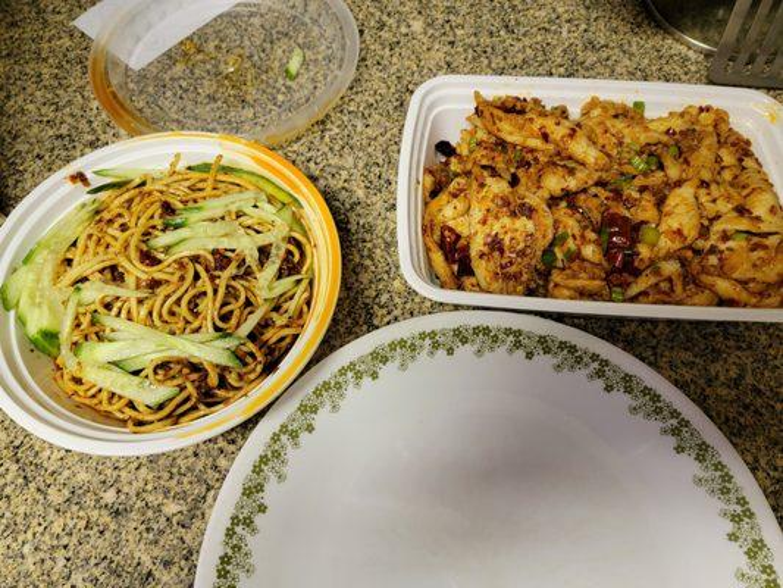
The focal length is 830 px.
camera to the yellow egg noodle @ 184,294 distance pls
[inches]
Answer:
16.1 inches
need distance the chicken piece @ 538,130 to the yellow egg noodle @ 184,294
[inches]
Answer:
8.2 inches
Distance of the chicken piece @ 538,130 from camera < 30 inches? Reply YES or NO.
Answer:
YES
